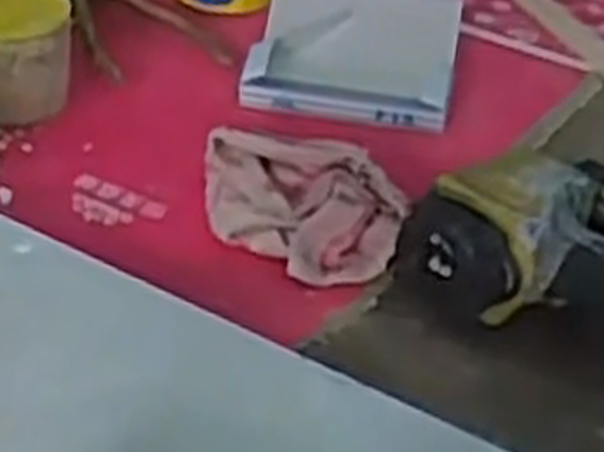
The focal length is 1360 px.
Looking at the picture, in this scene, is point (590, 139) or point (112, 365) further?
point (590, 139)

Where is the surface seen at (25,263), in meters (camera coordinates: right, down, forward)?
(-0.130, 0.018, 0.634)

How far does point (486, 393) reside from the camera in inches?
24.38

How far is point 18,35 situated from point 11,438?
12.04 inches

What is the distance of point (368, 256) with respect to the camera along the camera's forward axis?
0.687 metres

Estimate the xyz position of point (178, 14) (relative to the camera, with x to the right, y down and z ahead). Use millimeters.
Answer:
(-85, -145, 927)

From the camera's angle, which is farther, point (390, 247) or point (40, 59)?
point (40, 59)

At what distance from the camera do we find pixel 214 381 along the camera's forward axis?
58.3 centimetres

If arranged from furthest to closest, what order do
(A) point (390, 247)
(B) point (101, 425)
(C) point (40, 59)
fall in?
(C) point (40, 59), (A) point (390, 247), (B) point (101, 425)

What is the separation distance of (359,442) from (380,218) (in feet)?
0.532

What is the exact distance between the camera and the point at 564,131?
2.709 ft

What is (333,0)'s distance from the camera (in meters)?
0.903

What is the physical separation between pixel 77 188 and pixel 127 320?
0.514ft

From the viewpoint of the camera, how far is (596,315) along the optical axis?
2.075 ft

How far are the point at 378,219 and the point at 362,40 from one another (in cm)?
20.8

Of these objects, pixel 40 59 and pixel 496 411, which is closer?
pixel 496 411

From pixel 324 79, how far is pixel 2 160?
21.0 centimetres

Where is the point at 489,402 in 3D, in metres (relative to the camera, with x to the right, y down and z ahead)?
(0.083, 0.078, 0.613)

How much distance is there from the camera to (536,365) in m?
0.629

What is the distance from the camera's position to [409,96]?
2.762ft

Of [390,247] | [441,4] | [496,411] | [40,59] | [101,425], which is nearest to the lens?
[101,425]

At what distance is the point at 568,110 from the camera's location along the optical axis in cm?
84.9

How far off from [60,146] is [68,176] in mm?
38
